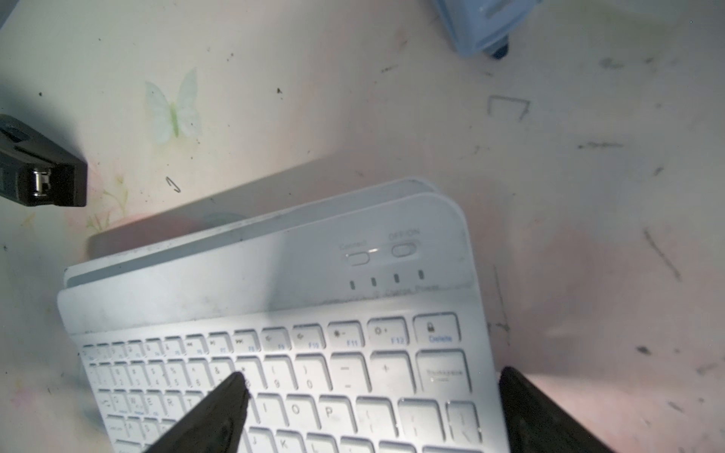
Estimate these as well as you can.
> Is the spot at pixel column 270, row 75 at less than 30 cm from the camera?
yep
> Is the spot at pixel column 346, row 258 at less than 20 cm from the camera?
yep
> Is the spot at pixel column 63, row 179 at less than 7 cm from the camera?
nope
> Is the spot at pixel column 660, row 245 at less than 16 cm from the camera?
yep
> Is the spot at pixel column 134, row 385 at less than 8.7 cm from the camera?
nope
